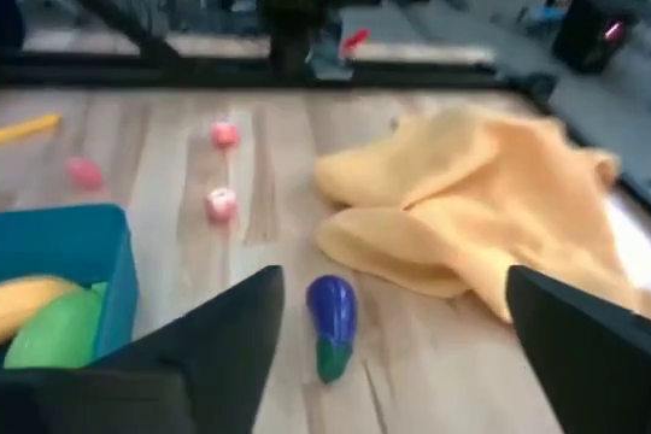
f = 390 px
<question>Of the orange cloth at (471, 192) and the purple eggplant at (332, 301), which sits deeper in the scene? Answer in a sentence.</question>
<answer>The orange cloth, it's more distant.</answer>
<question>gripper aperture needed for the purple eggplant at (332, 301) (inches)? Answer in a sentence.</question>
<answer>I'd estimate 1.1 inches.</answer>
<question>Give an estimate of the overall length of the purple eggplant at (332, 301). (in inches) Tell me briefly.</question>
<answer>2.8 inches or so.</answer>
